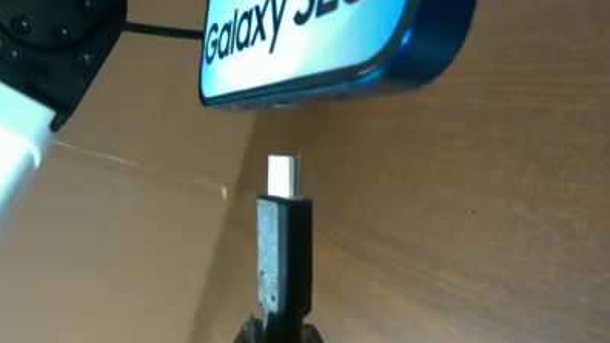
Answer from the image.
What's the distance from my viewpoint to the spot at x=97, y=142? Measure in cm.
76.9 cm.
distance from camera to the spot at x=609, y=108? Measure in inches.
12.8 in.
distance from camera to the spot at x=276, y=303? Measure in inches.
3.4 in.
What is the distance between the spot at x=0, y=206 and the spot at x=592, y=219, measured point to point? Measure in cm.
32.3 cm.
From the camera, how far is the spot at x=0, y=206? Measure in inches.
7.7 in.
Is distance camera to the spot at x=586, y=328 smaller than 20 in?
Yes.
